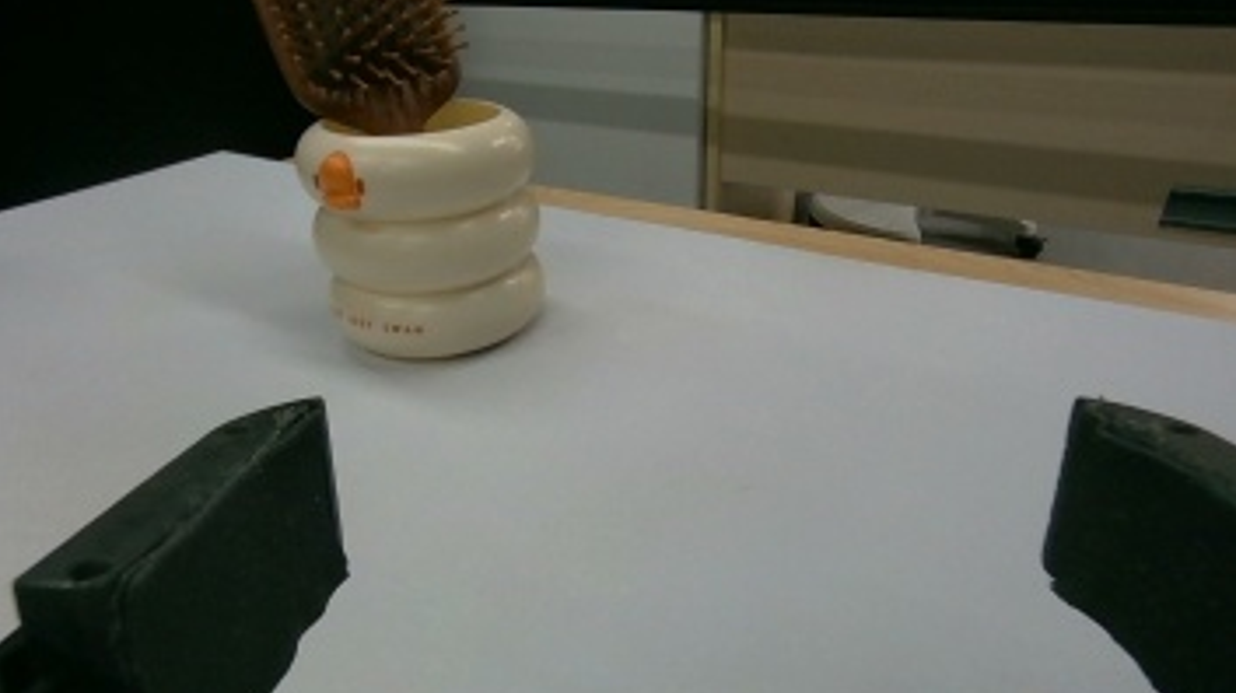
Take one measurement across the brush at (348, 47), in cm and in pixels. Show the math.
Physical size ≈ 8.0 cm
Endpoints: (271, 47), (460, 47)
Size in pixels = 460 - 271 = 189 px
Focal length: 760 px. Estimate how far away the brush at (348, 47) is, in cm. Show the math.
Depth = focal length · physical size / size in pixels = 760 · 8.0 / 189 = 32.2 cm
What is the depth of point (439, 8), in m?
0.341
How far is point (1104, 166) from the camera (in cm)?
123.6
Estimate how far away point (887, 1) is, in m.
1.014
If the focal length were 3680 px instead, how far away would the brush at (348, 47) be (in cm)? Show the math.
Depth = focal length · physical size / size in pixels = 3680 · 8.0 / 189 = 155.8 cm
